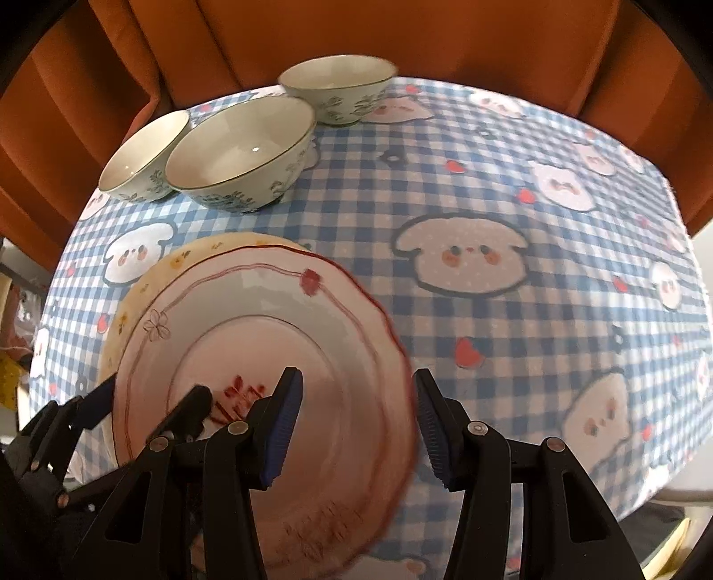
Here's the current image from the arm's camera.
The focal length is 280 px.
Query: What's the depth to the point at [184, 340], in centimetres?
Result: 13.8 centimetres from the camera.
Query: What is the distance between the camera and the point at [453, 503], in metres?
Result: Roughly 0.136 metres from the viewpoint.
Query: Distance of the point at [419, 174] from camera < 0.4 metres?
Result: Yes
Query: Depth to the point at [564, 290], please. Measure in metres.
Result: I'd estimate 0.184 metres.
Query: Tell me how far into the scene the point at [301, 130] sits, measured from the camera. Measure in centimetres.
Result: Maybe 17.2 centimetres.
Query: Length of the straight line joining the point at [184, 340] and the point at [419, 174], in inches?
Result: It comes to 9.2 inches.
